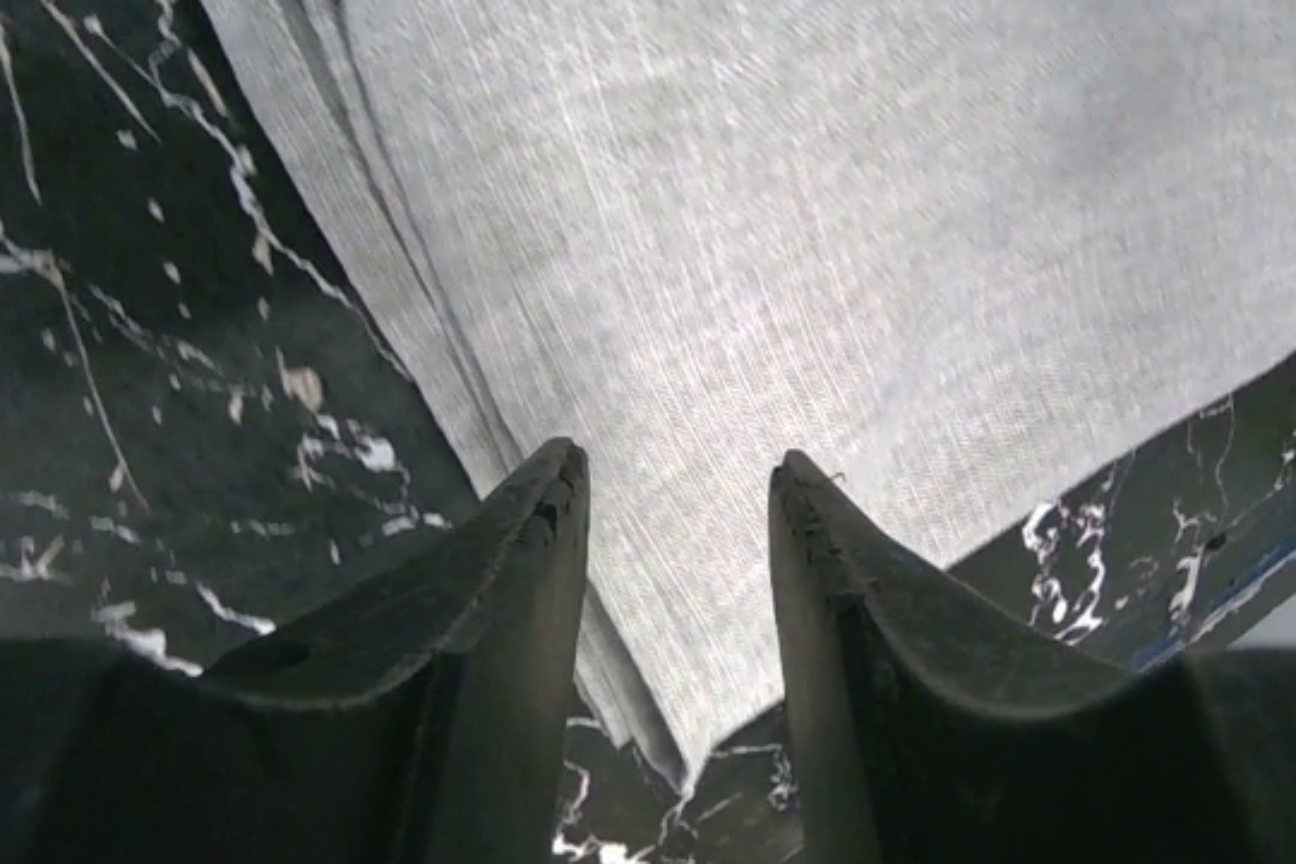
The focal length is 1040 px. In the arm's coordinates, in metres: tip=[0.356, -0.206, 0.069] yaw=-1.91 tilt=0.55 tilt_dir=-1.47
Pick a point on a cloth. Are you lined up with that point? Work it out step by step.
Cloth: at (817, 73)
Going straight down, the gripper lands at: (542, 289)
Error right in the picture ≈ 0.056 m
Error up in the picture ≈ 0.028 m
Picture right, in the arm's axes = (cos(yaw), sin(yaw)) = (cos(-1.91), sin(-1.91)) = (-0.333, -0.943)
Picture up, in the arm's axes = (-sin(yaw), cos(yaw)) = (0.943, -0.333)
Move = error right · picture right + error up · picture up = 0.056 · (-0.333, -0.943) + 0.028 · (0.943, -0.333) = (0.008, -0.062) m
Target = tip + move = (0.356, -0.206) + (0.008, -0.062) = (0.364, -0.268) m
Length of the move = √(0.008² + (-0.062)²) = 0.063 m
Lined up (within 0.02 m)? 0.063 ≥ 0.02, so no
